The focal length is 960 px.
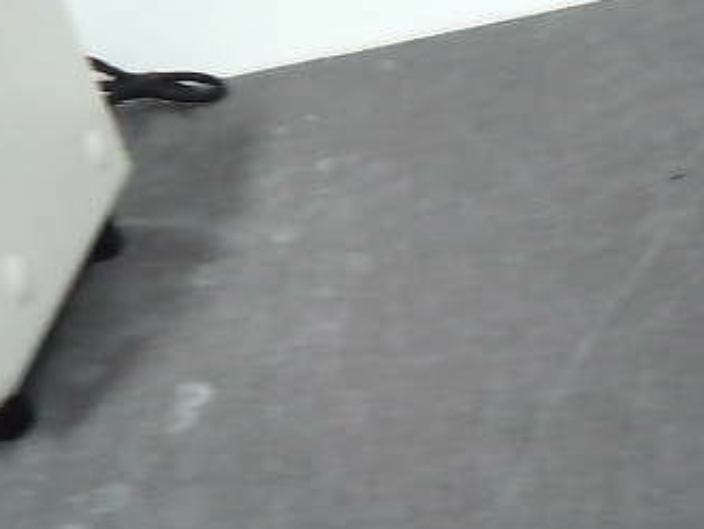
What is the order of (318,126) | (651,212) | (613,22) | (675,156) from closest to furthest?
(651,212), (675,156), (318,126), (613,22)

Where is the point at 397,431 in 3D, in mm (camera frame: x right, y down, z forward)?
(16, 58, 327)

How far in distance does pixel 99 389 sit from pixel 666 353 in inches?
8.70

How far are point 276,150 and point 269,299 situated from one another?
0.175 meters

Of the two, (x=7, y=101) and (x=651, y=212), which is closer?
(x=7, y=101)

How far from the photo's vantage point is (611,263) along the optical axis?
0.392 m

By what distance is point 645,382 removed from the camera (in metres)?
0.322

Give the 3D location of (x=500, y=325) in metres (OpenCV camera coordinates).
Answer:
(0.057, 0.024, 0.370)

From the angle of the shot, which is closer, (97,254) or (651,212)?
(651,212)

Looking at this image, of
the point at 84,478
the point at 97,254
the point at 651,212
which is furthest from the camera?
the point at 97,254

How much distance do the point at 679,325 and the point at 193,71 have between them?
463mm

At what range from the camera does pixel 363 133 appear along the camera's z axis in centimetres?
57.0

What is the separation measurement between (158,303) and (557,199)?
191 mm

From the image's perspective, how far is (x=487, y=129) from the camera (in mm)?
538

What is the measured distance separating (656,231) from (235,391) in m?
0.188

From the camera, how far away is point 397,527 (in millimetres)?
287

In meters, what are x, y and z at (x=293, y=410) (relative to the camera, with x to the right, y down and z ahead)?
(-0.022, 0.054, 0.351)

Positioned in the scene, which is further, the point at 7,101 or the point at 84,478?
the point at 7,101

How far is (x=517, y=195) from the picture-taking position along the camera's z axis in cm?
46.1

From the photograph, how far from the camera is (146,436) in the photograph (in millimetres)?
355

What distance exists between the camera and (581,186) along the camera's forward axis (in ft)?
1.496

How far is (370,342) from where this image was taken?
37.9 cm

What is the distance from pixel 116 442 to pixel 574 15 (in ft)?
1.514
